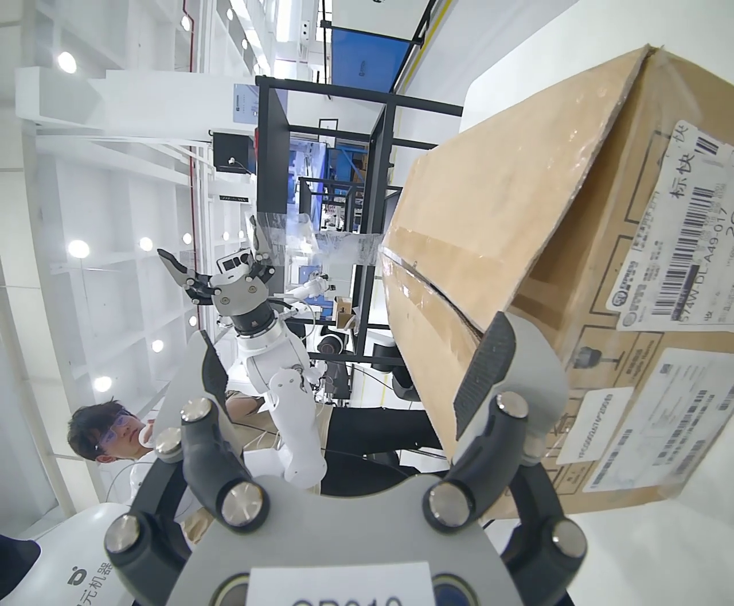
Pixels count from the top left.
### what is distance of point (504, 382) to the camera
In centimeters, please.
roughly 7.4cm

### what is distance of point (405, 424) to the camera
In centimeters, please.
roughly 95.6cm

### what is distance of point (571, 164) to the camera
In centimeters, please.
roughly 10.8cm

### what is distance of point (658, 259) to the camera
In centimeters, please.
roughly 10.9cm

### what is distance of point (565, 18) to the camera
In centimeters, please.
roughly 30.0cm

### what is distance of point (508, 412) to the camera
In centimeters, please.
roughly 6.8cm

